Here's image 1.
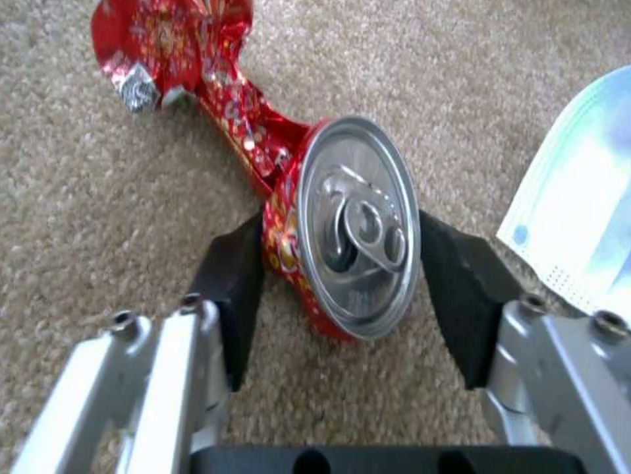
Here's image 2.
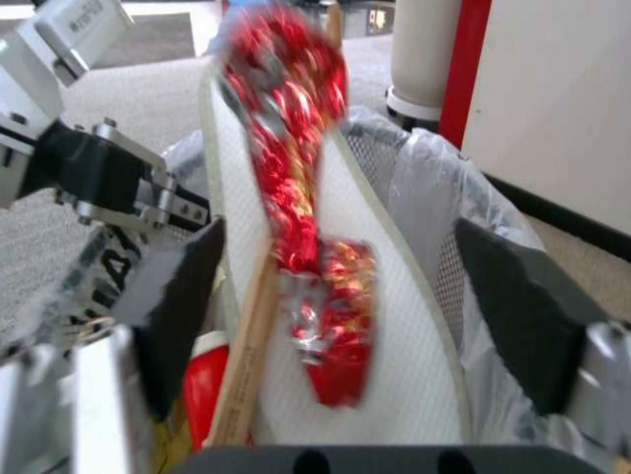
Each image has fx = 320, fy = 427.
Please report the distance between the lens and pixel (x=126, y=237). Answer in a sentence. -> The estimated depth of pixel (x=126, y=237) from the camera is 179 mm.
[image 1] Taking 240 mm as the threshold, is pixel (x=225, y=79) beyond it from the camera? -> nope
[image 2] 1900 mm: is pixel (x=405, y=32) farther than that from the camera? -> nope
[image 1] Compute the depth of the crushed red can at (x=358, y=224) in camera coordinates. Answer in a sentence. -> The depth of the crushed red can at (x=358, y=224) is 110 mm.
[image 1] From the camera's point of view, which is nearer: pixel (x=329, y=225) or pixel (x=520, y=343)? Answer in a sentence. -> Between pixel (x=520, y=343) and pixel (x=329, y=225), the nearer to the camera turns out to be pixel (x=520, y=343).
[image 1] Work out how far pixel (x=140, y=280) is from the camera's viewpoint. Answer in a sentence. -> Seen from the camera, pixel (x=140, y=280) lies at a depth of 108 mm.
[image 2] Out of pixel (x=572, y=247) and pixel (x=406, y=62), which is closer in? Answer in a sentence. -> Out of pixel (x=572, y=247) and pixel (x=406, y=62), closest to the camera is pixel (x=572, y=247).
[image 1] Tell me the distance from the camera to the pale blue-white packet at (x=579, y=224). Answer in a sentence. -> The photo places the pale blue-white packet at (x=579, y=224) at a depth of 150 mm.
